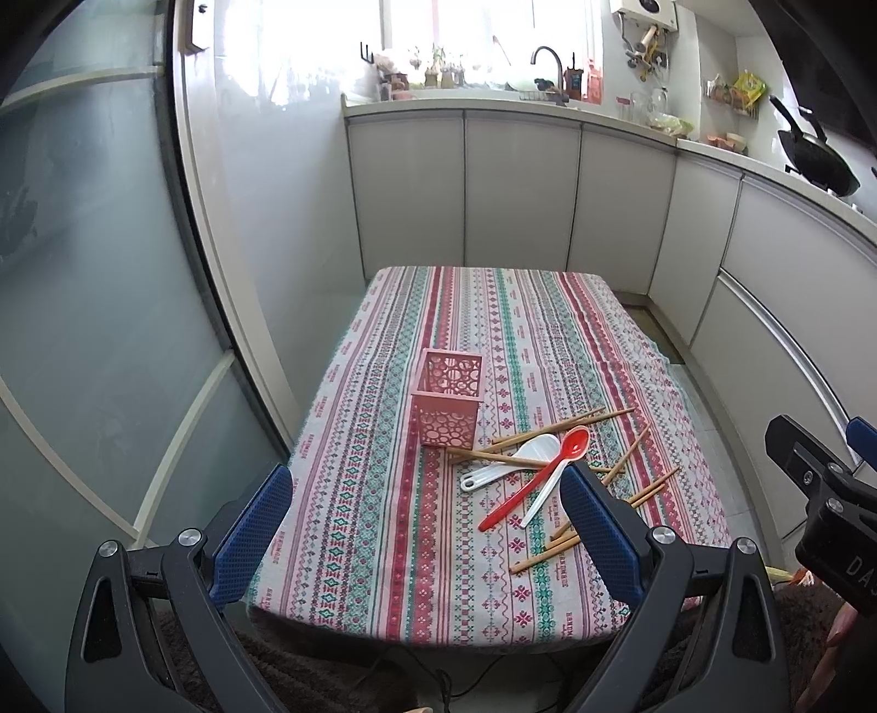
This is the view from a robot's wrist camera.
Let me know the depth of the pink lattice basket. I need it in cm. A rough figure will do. The z-distance from the camera to the pink lattice basket is 38 cm.
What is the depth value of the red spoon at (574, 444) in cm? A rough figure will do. The camera depth at the red spoon at (574, 444) is 40 cm.
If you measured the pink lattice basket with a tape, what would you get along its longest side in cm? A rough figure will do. In real life, the pink lattice basket is about 12 cm long.
